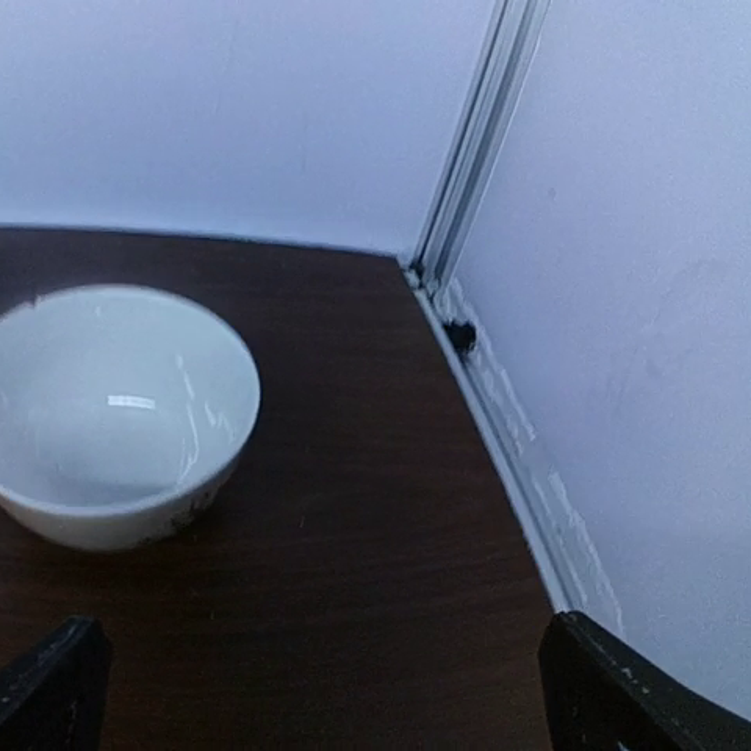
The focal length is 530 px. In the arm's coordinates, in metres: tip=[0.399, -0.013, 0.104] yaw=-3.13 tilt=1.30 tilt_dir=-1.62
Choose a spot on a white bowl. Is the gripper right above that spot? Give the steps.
White bowl: at (102, 406)
Going straight down, the gripper lands at: (271, 743)
Gap right in the picture ~ -0.086 m
Gap up in the picture ~ 0.127 m
Picture right, in the arm's axes = (cos(yaw), sin(yaw)) = (cos(-3.13), sin(-3.13)) = (-1.000, -0.012)
Picture up, in the arm's axes = (-sin(yaw), cos(yaw)) = (0.012, -1.000)
Move = gap right * picture right + gap up * picture up = -0.086 * (-1.000, -0.012) + 0.127 * (0.012, -1.000) = (0.088, -0.126) m
Target = tip + move = (0.399, -0.013) + (0.088, -0.126) = (0.487, -0.139) m
Length of the move = sqrt(0.088**2 + (-0.126)**2) = 0.154 m
Lined up (within 0.02 m)? 0.154 >= 0.02, so no
